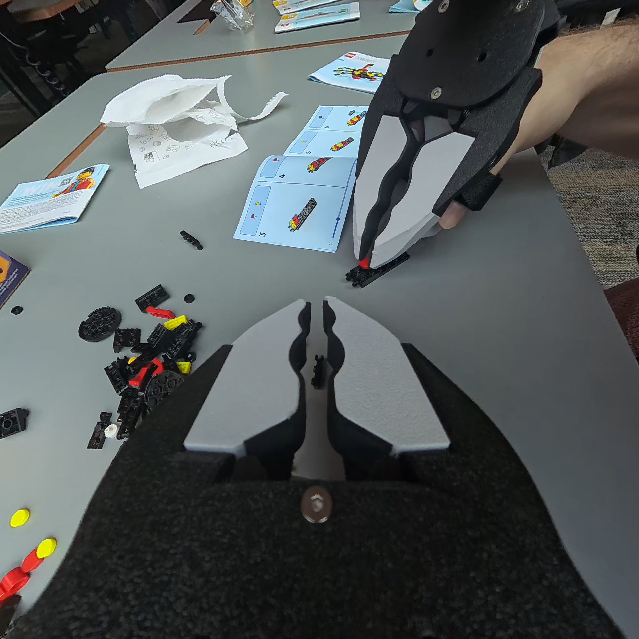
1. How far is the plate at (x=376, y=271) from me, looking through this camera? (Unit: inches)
It's 8.2 in away.
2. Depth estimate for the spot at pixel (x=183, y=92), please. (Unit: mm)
Approximately 324 mm.
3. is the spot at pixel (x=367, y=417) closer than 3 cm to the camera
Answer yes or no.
no
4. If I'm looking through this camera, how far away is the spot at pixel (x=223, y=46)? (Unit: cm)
About 56.1 cm from the camera.
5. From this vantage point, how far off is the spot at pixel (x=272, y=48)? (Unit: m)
Somewhere near 0.518 m.
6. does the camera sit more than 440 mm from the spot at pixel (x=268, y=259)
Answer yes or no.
no
